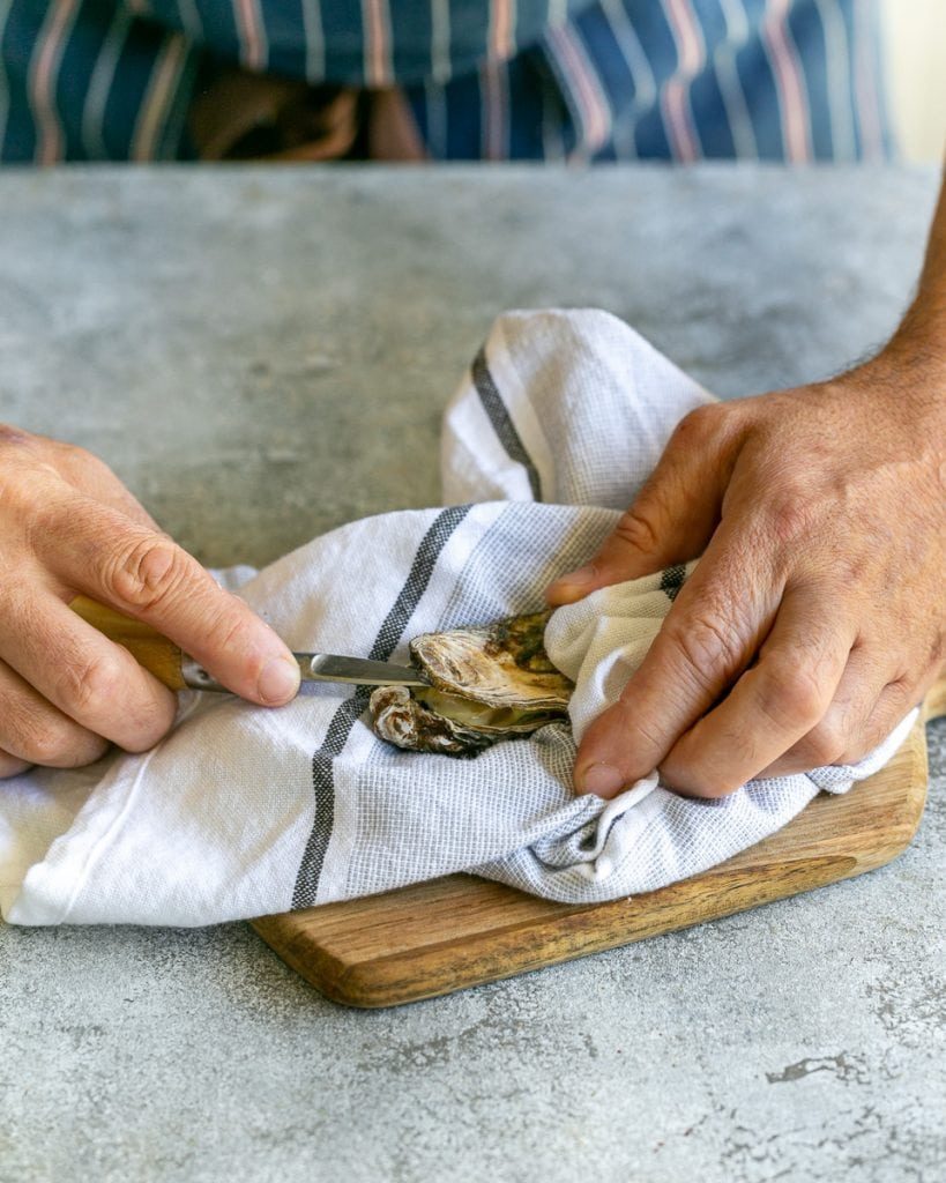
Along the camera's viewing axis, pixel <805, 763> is 556 millimetres out.
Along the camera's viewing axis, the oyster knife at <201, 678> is 573 millimetres out.
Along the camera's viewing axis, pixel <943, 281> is 677 millimetres out.
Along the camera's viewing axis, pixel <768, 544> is 566 millimetres out.
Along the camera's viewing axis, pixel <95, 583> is 564 millimetres out.
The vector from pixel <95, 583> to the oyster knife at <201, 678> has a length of 40 millimetres.
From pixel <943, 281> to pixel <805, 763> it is 205 millimetres.
